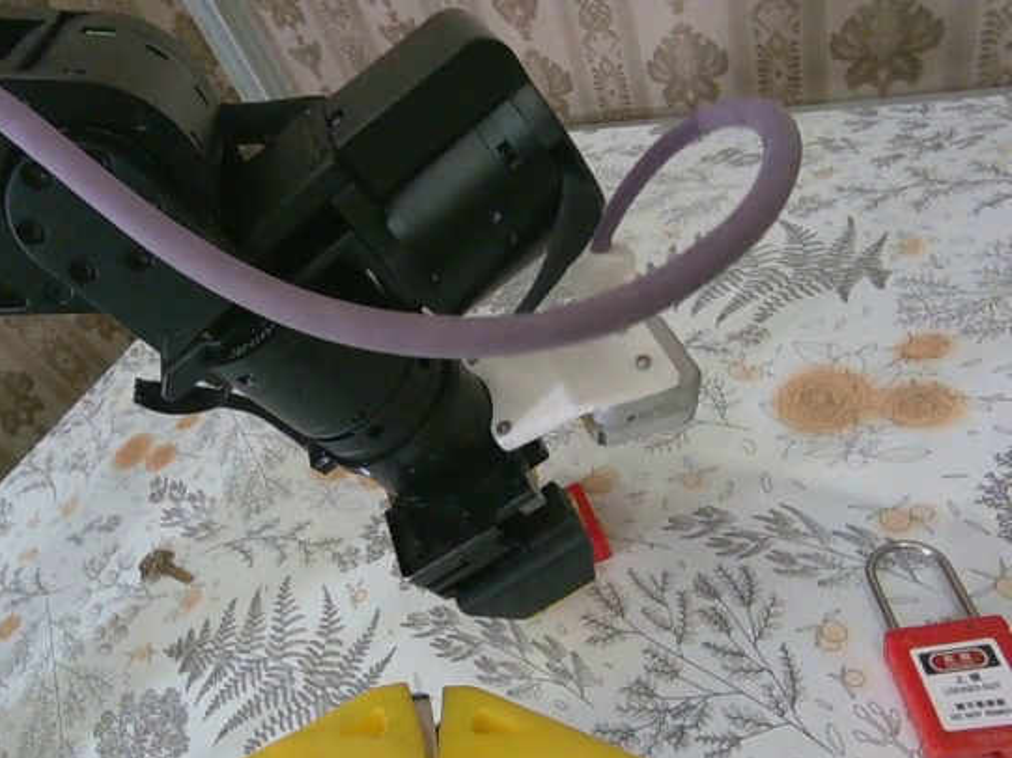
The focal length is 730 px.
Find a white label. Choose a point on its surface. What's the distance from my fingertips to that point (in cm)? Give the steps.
Where the fingertips would meet: pixel (429, 725), depth ~ 9.3 cm
White label: pixel (968, 673), depth ~ 25.1 cm
Ahead = object depth - fingertip depth = 25.1 - 9.3 = 15.8 cm
Right of the fingertips ~ 19.0 cm
Down from the fingertips ~ 4.3 cm
Straight-line distance = sqrt(ahead**2 + right**2 + down**2) = sqrt(15.8**2 + 19.0**2 + 4.3**2) = 25.1 cm
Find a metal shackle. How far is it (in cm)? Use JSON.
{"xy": [889, 549], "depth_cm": 30.1}
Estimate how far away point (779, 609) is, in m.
0.31
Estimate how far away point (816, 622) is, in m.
0.30
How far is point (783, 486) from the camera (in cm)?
34.8
